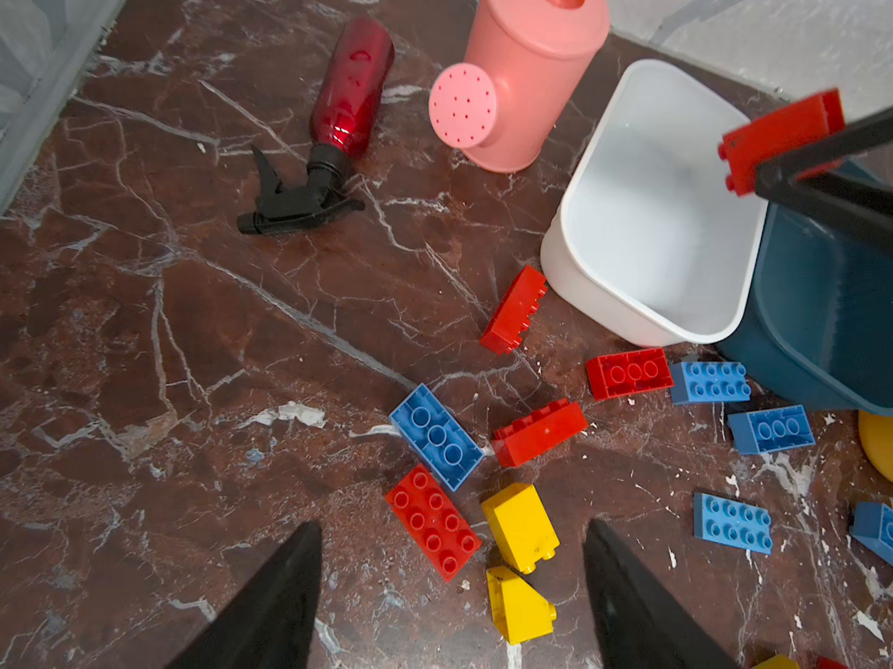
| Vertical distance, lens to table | 11 in |
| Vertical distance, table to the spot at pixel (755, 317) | 2 in |
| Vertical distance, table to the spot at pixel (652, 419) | 0 in |
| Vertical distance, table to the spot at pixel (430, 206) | 0 in |
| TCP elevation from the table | 7 in |
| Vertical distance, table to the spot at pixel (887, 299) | 2 in |
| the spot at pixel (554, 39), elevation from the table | 5 in |
